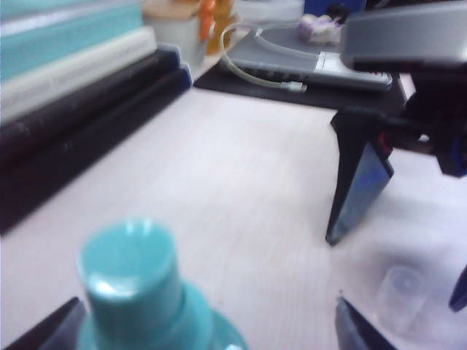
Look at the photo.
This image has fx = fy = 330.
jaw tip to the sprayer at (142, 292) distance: 5 centimetres
